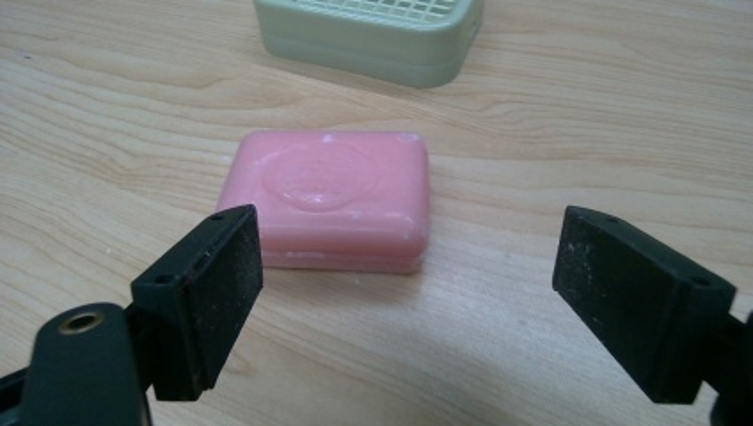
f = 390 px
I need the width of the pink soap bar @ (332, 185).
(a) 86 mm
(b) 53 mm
(b)
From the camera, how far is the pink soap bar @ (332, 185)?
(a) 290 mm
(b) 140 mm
(b)
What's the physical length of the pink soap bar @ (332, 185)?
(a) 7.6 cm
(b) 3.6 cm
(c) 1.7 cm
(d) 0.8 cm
(a)
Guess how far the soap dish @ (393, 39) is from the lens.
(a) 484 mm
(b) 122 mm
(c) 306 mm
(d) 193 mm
(d)
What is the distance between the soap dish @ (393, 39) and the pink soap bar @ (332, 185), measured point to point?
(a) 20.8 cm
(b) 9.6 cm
(b)
